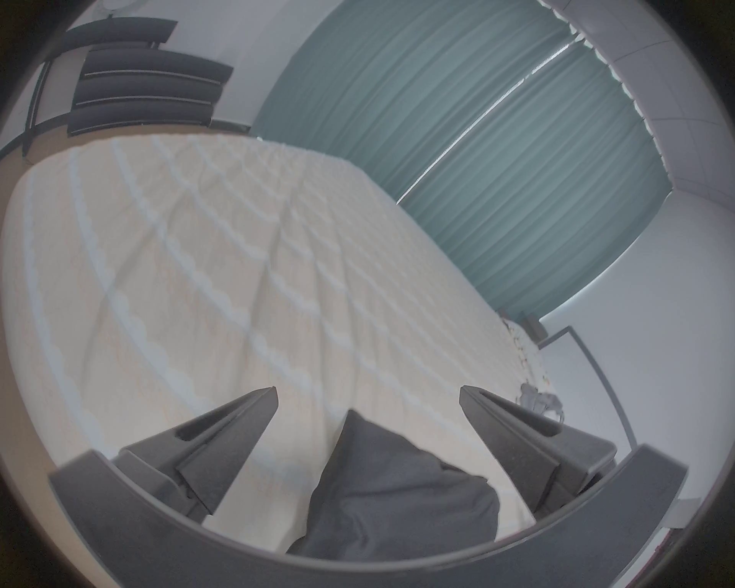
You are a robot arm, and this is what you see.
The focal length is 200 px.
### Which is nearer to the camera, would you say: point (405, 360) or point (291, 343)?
point (291, 343)

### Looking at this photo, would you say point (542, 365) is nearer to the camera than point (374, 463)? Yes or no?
no

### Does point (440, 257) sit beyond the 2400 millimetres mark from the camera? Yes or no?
no

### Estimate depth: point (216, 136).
293 millimetres

